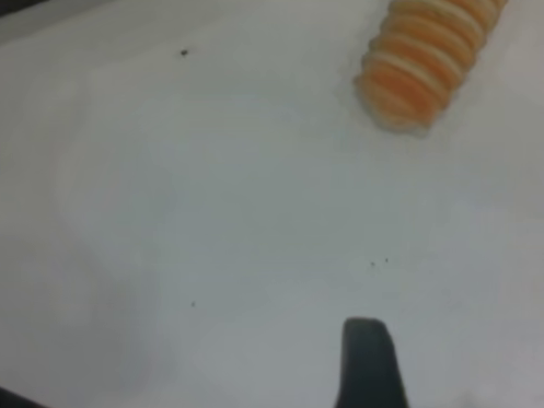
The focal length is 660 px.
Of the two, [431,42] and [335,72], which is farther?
[335,72]

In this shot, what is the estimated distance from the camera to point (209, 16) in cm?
46.5

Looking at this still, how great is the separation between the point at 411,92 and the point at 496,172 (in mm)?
77

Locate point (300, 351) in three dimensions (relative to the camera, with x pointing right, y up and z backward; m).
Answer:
(0.017, -0.087, -0.394)

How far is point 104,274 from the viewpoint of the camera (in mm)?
415

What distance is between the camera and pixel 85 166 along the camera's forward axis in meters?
0.437

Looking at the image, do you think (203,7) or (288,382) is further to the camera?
(203,7)

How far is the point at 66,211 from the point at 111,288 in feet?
0.198

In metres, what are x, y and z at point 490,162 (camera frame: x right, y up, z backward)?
(0.136, 0.026, -0.422)

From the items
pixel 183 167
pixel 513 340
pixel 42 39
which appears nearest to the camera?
pixel 513 340

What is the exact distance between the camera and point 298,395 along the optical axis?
1.267 ft

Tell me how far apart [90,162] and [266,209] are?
12.2cm

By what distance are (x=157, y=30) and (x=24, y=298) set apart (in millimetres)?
202

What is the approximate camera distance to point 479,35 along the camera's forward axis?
0.415m

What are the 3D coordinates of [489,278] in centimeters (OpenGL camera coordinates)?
(12.9, -4.4, -40.0)

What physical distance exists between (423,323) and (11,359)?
0.247 meters

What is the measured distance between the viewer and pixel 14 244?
42.3 centimetres

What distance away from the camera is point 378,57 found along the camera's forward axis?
407mm

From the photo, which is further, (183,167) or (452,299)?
(183,167)

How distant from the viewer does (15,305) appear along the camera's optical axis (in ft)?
1.351

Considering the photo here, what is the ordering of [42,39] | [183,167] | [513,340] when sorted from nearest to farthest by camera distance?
[513,340], [183,167], [42,39]

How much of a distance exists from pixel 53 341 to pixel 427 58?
0.926 feet

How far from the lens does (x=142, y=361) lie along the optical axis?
39.7 centimetres
